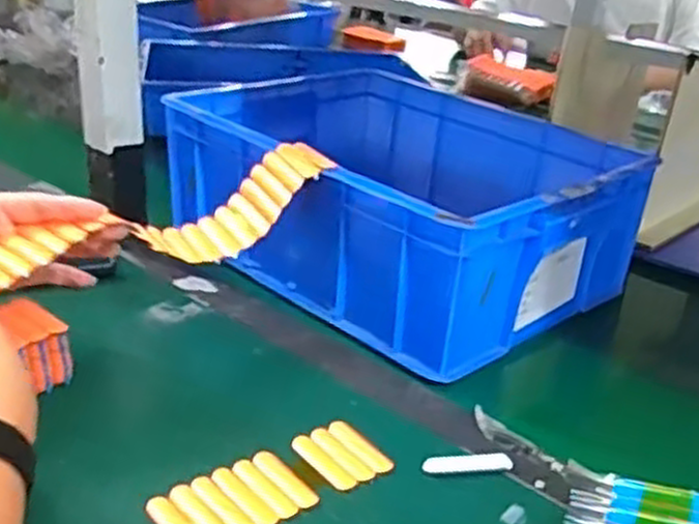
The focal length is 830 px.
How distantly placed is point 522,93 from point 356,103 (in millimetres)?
623

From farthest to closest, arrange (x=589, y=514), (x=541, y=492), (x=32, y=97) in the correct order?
(x=32, y=97) → (x=541, y=492) → (x=589, y=514)

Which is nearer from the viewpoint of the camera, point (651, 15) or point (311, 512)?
point (311, 512)

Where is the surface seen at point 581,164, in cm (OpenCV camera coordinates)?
(23.5, -9.8, 84.3)

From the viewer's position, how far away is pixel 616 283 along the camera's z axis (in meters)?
0.811

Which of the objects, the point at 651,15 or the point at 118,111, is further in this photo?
the point at 651,15

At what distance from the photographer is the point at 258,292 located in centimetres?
77.5

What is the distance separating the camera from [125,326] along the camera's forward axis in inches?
27.69

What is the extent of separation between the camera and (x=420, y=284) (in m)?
0.649

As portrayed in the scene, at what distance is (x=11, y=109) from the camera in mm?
1576

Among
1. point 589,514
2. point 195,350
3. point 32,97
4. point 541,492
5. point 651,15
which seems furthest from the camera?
point 651,15

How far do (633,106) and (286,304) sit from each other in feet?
2.267

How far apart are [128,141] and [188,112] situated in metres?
0.065

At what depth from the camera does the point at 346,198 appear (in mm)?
687

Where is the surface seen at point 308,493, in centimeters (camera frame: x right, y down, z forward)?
(-2.7, 15.0, 52.9)

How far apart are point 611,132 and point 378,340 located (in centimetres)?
62.9

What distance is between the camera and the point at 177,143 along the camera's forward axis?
84.0cm

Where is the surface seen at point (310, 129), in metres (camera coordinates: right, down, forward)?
(-0.046, -0.156, 1.008)

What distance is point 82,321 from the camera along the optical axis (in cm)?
70.3

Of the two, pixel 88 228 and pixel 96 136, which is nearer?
pixel 88 228

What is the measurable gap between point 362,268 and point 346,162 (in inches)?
14.67

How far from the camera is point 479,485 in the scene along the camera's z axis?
1.796 feet

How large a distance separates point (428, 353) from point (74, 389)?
0.274 meters
